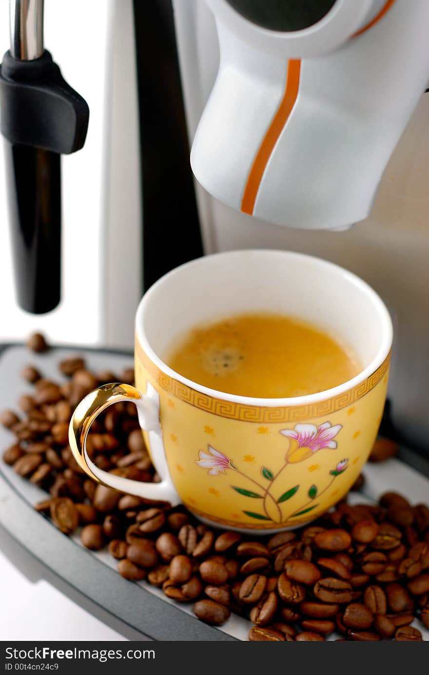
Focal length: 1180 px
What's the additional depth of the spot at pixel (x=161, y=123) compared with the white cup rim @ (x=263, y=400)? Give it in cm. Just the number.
6.1

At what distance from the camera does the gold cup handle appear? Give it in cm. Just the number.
33.1

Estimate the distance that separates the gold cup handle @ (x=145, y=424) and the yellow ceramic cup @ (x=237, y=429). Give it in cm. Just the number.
2.9

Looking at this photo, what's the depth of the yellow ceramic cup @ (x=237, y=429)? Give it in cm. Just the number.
31.6

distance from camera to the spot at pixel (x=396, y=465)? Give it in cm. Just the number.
38.4

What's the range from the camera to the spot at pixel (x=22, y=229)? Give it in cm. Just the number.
34.5

